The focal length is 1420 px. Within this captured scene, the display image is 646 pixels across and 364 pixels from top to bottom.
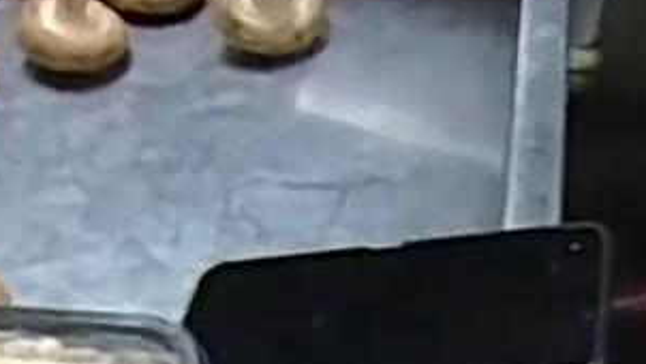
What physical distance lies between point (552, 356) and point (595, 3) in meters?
1.386

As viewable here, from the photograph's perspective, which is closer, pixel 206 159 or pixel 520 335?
pixel 520 335

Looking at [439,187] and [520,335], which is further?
[439,187]

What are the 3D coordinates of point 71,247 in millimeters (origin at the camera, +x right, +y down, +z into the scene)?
(-101, 26, 592)

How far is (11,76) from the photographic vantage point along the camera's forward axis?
0.675 m

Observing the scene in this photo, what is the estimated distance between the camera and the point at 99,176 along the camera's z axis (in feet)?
2.049

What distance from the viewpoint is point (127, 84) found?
67.3cm

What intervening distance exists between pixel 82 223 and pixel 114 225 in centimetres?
1.3

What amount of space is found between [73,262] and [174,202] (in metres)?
0.049

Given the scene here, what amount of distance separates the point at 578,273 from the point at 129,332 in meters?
0.154

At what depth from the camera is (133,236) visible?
595 millimetres

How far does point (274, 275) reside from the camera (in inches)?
21.55

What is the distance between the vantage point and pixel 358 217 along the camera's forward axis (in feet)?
1.965

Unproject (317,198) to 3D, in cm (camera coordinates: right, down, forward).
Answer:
(-0.2, 0.7, 60.9)

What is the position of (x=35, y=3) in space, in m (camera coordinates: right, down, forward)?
(-0.134, -0.084, 0.682)

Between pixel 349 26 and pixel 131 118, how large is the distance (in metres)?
0.117

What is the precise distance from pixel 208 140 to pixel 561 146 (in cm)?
16.4

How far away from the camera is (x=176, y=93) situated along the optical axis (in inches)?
26.23

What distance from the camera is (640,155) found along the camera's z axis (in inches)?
64.74

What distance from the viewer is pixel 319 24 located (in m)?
0.684
